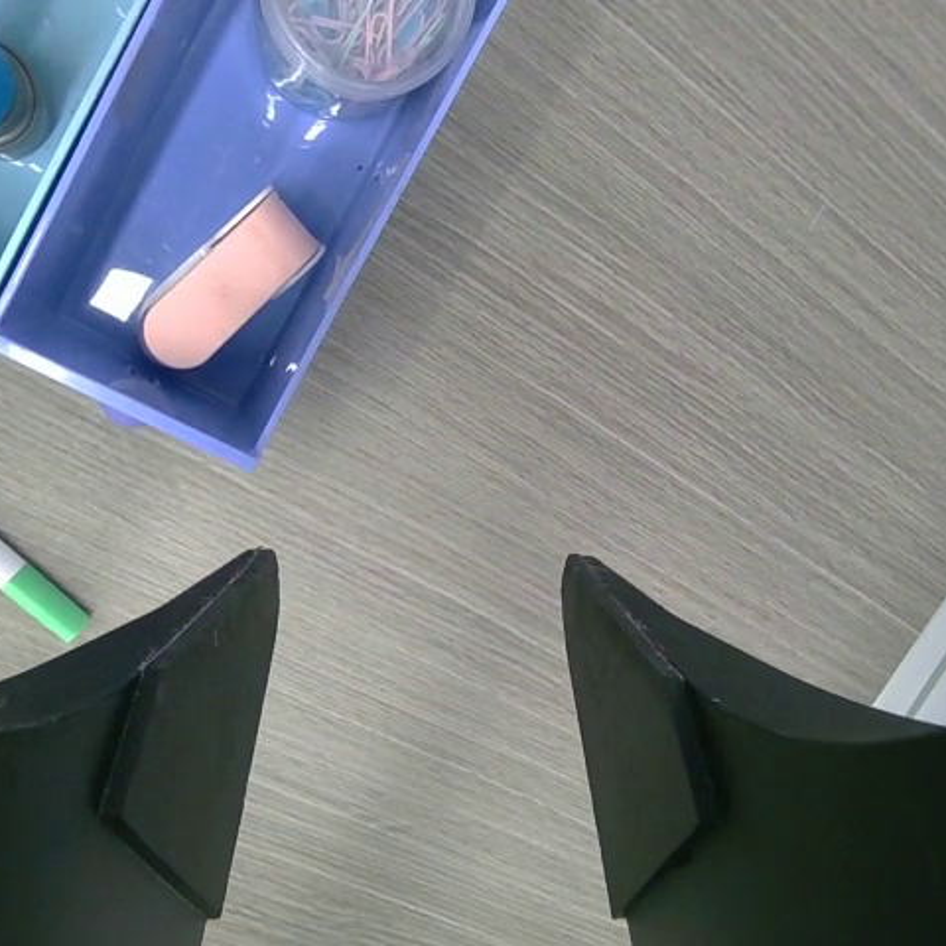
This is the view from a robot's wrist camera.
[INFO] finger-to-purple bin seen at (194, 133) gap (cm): 18.5
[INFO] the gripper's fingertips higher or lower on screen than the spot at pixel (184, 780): higher
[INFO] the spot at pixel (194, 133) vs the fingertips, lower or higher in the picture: higher
